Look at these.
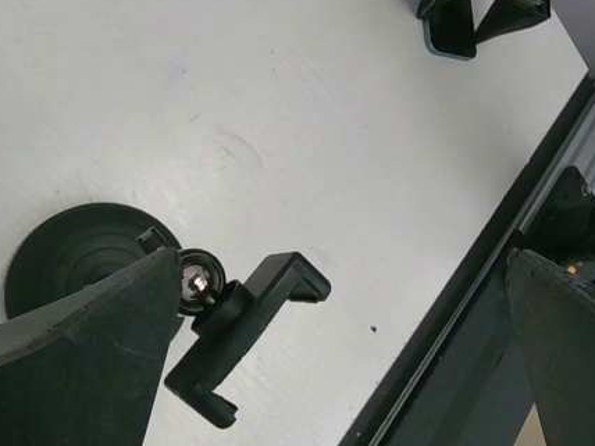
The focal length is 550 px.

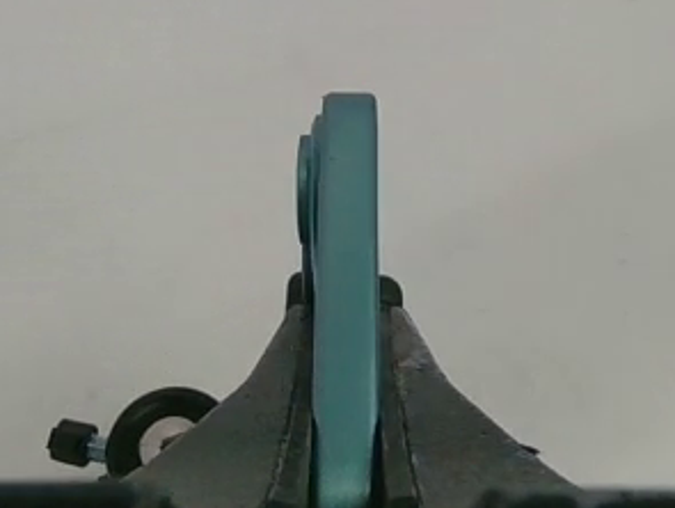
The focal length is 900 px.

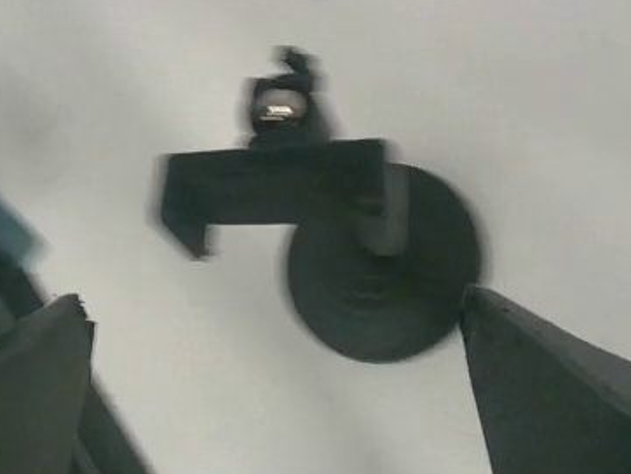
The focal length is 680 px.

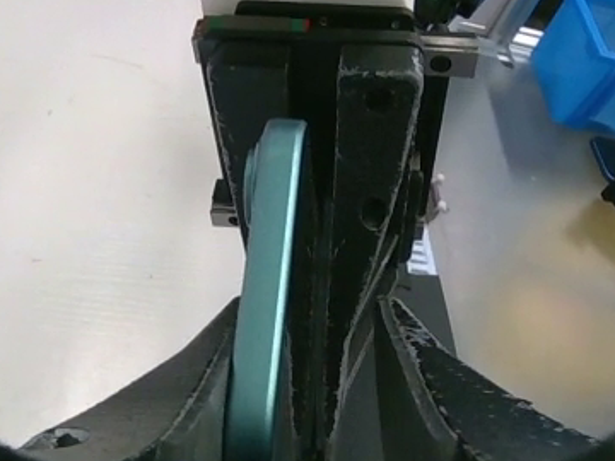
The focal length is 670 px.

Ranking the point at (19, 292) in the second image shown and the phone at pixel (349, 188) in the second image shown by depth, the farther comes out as the point at (19, 292) in the second image shown.
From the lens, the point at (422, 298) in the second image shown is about 416 mm away.
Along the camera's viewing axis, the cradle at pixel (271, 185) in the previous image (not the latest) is 207 mm out.
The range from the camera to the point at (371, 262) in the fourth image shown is 196 mm.
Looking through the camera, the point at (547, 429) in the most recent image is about 78 mm away.
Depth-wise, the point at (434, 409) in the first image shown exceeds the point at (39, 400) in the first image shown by 406 mm.
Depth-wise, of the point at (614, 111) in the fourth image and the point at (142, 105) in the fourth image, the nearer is the point at (142, 105) in the fourth image.
